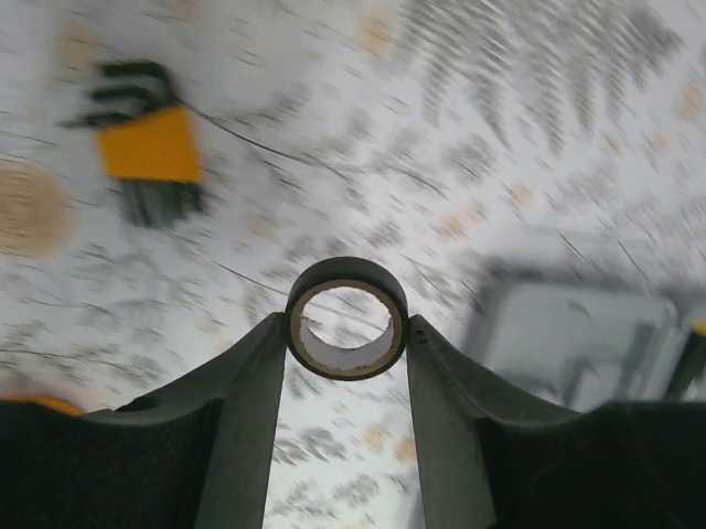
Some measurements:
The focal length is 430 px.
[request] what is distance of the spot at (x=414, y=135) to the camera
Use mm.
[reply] Estimated at 199 mm.
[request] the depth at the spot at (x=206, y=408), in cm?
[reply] It's roughly 7.2 cm from the lens.
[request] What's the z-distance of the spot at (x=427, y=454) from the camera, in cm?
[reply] It's roughly 10.8 cm from the lens.
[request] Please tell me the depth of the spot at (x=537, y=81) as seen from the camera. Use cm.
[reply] Looks like 20.6 cm.
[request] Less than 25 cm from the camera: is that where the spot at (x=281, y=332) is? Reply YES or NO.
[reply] YES
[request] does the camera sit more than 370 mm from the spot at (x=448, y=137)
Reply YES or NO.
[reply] NO
